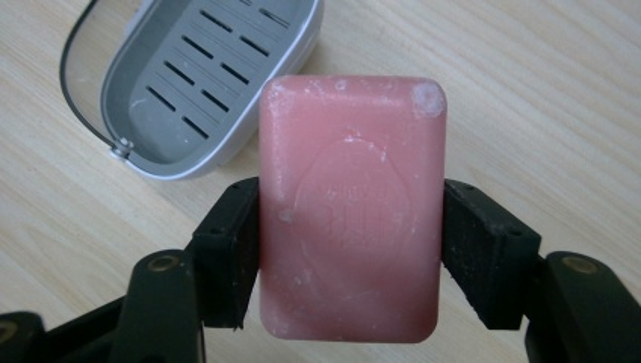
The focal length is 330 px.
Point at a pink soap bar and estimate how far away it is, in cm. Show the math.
Location: (353, 129)
Edges: (353, 76), (353, 341)
Size in the image = 341 - 76 = 265 px
Real size ≈ 7.0 cm
Depth = focal length × real size / size in the image = 330 × 7.0 / 265 = 8.7 cm
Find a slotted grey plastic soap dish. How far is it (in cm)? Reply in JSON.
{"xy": [170, 62], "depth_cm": 17.6}
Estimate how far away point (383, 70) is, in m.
0.19
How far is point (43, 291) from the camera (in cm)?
20.9
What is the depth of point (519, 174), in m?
0.19
